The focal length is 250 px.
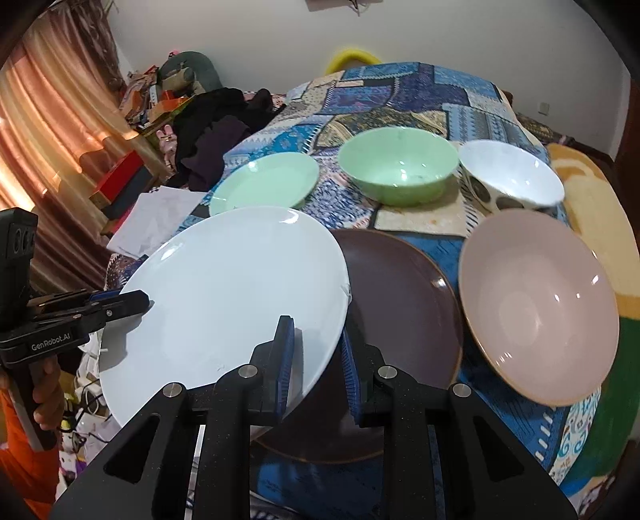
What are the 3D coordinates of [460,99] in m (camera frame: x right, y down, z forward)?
(0.333, -0.374, 0.387)

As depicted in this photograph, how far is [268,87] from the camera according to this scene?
1.299 m

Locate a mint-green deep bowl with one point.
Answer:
(397, 164)

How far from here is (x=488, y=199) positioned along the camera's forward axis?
20.2 centimetres

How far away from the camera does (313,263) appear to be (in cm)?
14.7

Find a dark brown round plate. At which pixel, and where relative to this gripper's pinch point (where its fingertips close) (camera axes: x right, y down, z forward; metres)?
(400, 320), offset (0.061, 0.002, 0.037)

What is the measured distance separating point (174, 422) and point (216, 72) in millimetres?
1850

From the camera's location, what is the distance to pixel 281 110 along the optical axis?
0.702m

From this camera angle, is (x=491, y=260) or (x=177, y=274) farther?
(x=177, y=274)

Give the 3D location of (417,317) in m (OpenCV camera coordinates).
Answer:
(0.073, 0.036, 0.161)

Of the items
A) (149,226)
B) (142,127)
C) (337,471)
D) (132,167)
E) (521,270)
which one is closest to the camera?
(337,471)

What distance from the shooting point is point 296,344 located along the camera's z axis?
119mm

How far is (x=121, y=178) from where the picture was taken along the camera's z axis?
770mm

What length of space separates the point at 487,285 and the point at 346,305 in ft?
0.391

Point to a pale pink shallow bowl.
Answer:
(536,303)

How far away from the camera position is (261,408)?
64 millimetres

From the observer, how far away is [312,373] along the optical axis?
0.103 m

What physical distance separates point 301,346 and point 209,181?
2.031 feet

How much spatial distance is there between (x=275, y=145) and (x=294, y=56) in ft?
3.858

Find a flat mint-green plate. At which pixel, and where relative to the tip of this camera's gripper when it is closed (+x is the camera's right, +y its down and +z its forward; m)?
(265, 180), offset (-0.079, -0.178, 0.259)

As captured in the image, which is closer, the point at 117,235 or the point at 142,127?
the point at 117,235
